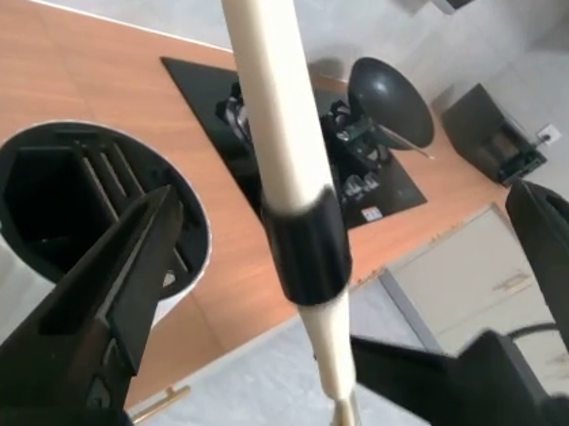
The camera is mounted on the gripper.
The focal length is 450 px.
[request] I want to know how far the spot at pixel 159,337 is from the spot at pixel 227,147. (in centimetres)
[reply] 38.5 cm
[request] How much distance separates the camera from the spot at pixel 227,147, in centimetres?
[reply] 76.5 cm
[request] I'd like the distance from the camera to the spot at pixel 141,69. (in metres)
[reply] 0.735 m
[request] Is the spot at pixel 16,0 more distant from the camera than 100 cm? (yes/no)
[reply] No
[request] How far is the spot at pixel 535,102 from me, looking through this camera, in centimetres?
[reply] 161.8 cm
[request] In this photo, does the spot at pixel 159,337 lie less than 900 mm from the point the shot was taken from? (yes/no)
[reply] Yes
